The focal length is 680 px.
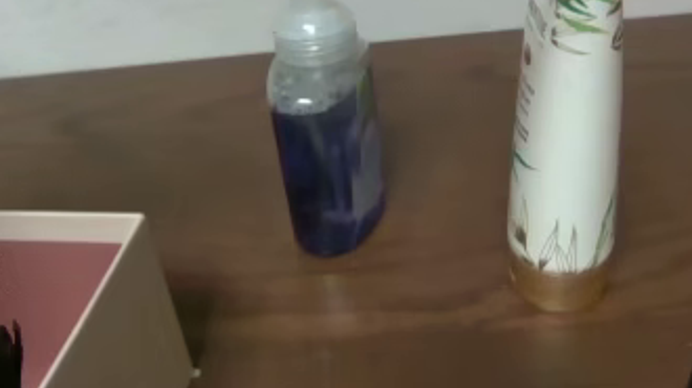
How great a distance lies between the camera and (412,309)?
339 mm

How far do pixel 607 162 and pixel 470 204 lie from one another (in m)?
0.127

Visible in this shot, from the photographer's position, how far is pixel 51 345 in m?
0.310

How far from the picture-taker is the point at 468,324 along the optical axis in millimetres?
327

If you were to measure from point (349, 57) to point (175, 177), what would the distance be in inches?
7.13

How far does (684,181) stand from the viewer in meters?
0.395

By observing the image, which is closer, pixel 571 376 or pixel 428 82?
pixel 571 376

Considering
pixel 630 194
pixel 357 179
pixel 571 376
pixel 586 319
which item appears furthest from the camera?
pixel 630 194

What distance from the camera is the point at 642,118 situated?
17.87 inches

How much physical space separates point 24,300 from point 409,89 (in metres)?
0.322

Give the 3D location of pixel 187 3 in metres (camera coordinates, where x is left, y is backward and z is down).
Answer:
(0.134, -0.566, -0.162)

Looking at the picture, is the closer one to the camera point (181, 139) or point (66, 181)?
point (66, 181)

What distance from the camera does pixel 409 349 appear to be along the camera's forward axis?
31.9 cm

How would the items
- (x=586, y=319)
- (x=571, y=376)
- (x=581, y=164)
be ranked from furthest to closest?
(x=586, y=319), (x=571, y=376), (x=581, y=164)

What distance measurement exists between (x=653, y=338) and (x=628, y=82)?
9.83 inches

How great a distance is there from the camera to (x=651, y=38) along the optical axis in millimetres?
550

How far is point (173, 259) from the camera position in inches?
15.34

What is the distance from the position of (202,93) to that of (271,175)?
14.7cm

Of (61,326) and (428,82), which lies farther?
(428,82)

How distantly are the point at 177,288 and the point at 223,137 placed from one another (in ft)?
0.510

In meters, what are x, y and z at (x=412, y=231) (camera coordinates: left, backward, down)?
(-0.037, -0.386, 0.021)

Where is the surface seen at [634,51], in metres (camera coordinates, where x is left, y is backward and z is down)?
(-0.232, -0.536, -0.115)

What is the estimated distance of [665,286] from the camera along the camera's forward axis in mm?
332
